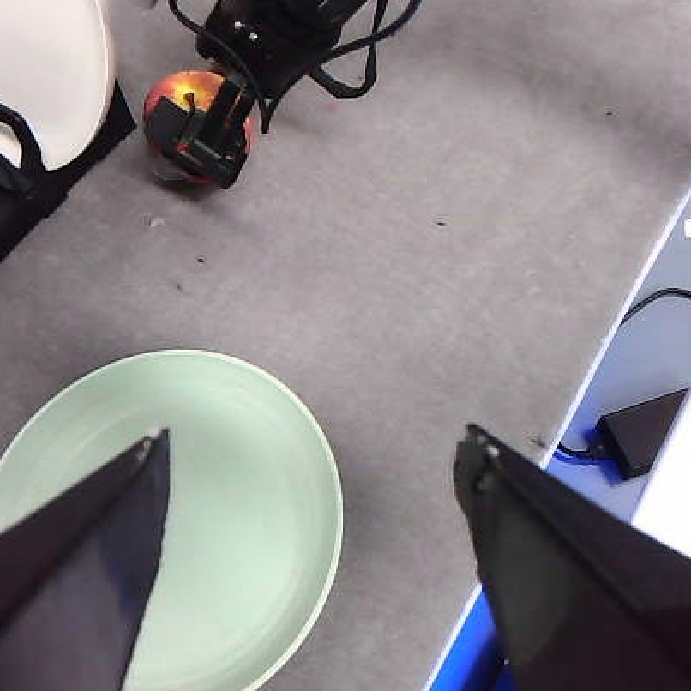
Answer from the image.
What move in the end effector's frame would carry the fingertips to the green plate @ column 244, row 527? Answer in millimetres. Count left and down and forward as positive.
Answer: (+40, +201, +247)
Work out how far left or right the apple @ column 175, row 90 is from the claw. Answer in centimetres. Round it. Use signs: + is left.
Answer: +10
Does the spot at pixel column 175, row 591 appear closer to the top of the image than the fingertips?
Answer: No.
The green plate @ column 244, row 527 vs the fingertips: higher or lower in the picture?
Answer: Lower.
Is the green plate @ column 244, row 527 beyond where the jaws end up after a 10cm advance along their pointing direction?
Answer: Yes.
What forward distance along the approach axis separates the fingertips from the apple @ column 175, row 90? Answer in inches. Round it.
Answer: 17
